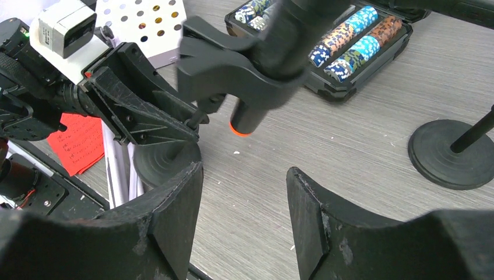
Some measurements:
Query: If the black stand at pixel 450,145 were nudged away from the picture's centre line, which way would it travel, right or left?
Result: Right.
Query: Which gripper side, right or left, should face the glossy black cylindrical microphone at pixel 302,18 for a sideways push, as the camera sees it?
Result: Right.
Query: If only the right half of the picture were kept, would the black stand at pixel 450,145 be cropped out?
Result: No.
